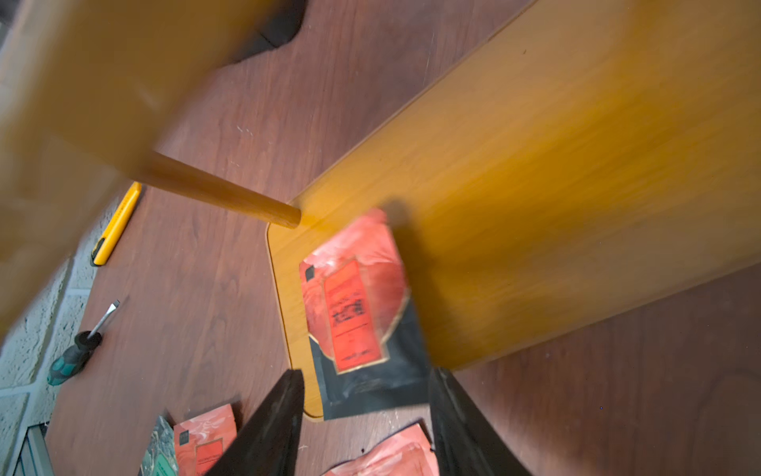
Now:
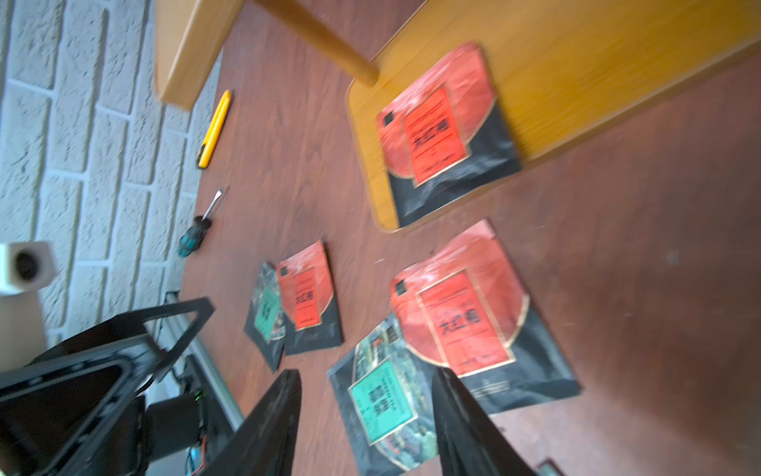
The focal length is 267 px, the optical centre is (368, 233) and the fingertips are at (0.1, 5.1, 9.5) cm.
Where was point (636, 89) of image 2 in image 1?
[558, 316]
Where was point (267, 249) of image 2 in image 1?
[167, 393]
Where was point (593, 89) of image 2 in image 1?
[516, 303]
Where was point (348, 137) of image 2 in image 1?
[268, 274]
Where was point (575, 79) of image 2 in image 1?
[496, 286]
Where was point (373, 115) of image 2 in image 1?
[294, 262]
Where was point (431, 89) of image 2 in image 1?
[346, 256]
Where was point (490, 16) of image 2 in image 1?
[405, 190]
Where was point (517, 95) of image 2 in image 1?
[440, 286]
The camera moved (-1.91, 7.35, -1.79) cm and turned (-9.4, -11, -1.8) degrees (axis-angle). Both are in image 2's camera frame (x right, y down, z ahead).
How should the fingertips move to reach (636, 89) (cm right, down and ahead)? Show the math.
In image 1: (558, 316)
Lens distortion: small
With the camera's turn undone = (558, 316) rotated by (9.4, 11, 1.8) degrees = (635, 287)
Parallax in y = 287 - 89 = 198 px
Pixels from centre = 287 - 233 = 54 px
Depth = (focal length * move down - pixels from centre * move ahead) / parallax = (267 * 7.35 - 54 * (-1.79)) / 198 = (1962.45 - (-96.66)) / 198 = 2059.11 / 198 = 10.4 cm
Right of the camera ≈ 10.5 cm
Down from the camera ≈ -5.2 cm
Offset = (right, down, depth) - fingertips = (10.5, -5.2, 10.4) - (0.1, 5.1, 9.5) = (10.4, -10.3, 0.9) cm
Between the fingers? no
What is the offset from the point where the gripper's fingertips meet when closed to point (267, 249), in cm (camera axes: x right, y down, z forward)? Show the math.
In image 1: (167, 393)
Lens distortion: small, but non-square pixels can throw off triangulation
Estimated depth ≈ 32.2 cm
Right of the camera ≈ -12.1 cm
Down from the camera ≈ 1.8 cm
Offset = (right, down, depth) - fingertips = (-12.1, 1.8, 32.2) - (0.1, 5.1, 9.5) = (-12.2, -3.3, 22.7) cm
Between the fingers? no
